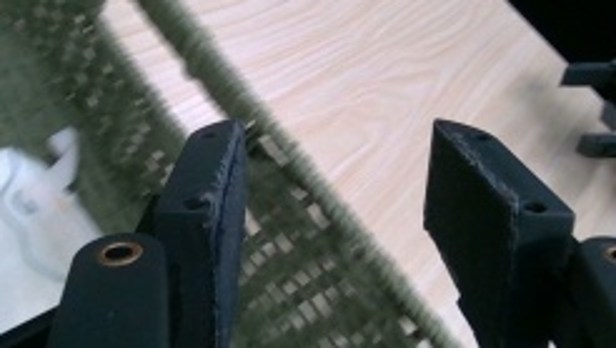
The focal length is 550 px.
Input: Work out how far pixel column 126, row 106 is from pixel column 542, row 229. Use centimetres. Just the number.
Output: 19.7
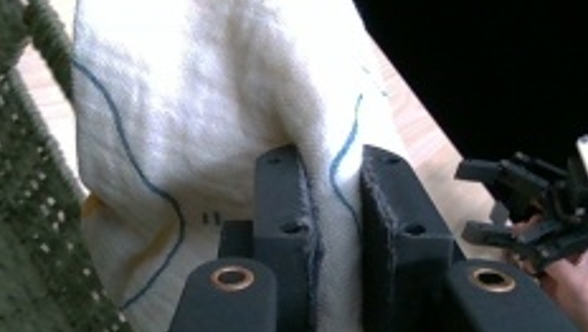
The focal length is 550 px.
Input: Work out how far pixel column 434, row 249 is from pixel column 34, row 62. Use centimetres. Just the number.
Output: 34.0
